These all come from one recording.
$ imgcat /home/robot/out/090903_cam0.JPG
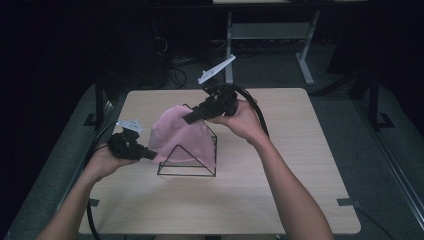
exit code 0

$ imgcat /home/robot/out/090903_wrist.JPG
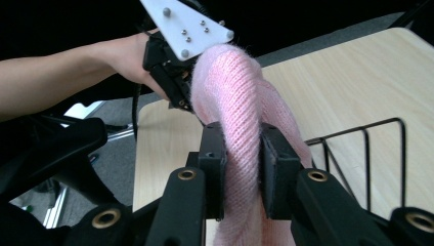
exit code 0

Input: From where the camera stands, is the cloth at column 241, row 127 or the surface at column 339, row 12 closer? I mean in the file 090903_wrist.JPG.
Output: The cloth at column 241, row 127.
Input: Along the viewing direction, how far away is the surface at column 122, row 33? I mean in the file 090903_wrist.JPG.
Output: 37.3 inches.
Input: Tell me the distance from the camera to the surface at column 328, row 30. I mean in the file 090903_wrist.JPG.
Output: 47.1 inches.
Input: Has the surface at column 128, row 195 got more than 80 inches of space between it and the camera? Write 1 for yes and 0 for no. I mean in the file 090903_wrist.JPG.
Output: 0
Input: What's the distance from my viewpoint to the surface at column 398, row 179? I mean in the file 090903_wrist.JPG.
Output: 11.9 inches.
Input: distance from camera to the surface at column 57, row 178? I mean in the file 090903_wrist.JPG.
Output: 18.9 inches.
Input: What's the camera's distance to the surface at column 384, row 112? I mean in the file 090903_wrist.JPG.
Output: 14.3 inches.
